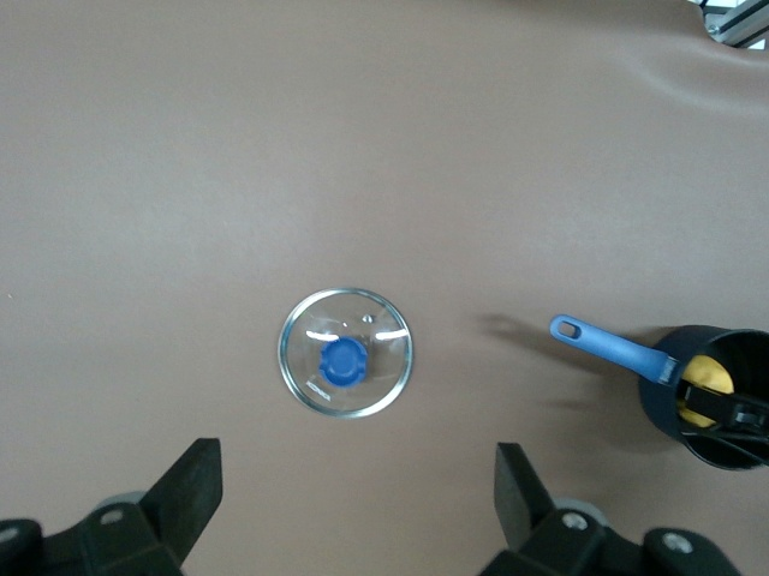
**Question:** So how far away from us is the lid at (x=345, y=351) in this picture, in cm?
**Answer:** 55.4 centimetres

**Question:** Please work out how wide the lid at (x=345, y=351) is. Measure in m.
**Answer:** 0.173 metres

